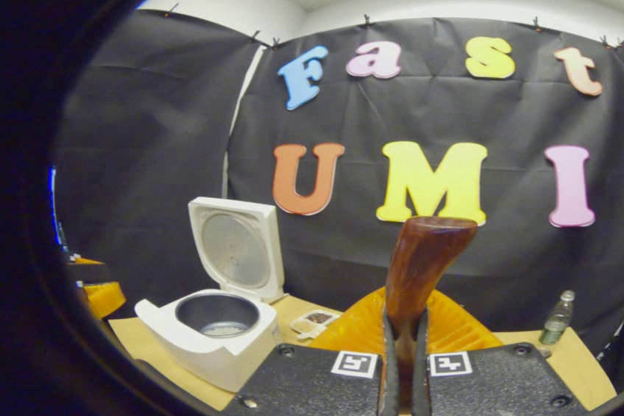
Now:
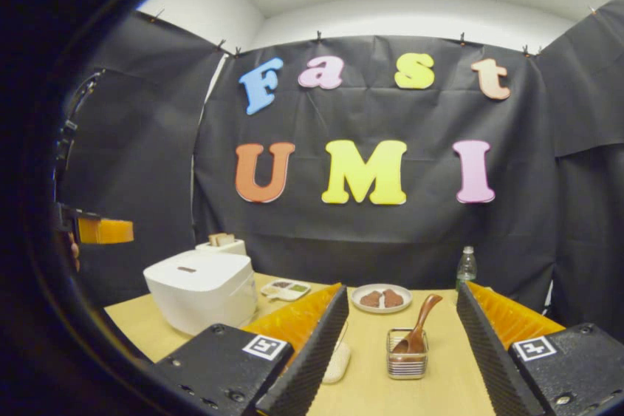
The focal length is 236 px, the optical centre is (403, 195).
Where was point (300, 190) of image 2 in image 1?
[351, 202]
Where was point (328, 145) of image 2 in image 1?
[386, 148]
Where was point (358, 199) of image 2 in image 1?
[423, 217]
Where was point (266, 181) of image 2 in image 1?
[309, 189]
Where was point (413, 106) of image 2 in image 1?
[492, 99]
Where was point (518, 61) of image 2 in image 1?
[601, 52]
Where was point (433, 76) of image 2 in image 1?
[512, 64]
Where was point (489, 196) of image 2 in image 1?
[589, 218]
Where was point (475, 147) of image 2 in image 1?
[572, 154]
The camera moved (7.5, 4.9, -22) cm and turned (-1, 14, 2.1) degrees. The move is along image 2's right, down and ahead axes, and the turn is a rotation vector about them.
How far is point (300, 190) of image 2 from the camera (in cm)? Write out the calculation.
Match in image 1: (351, 202)
Lens distortion: too large to triangulate
Estimated depth ~ 94.3 cm
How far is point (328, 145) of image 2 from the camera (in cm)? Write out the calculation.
Match in image 1: (386, 148)
Lens distortion: too large to triangulate
Estimated depth ~ 97.5 cm
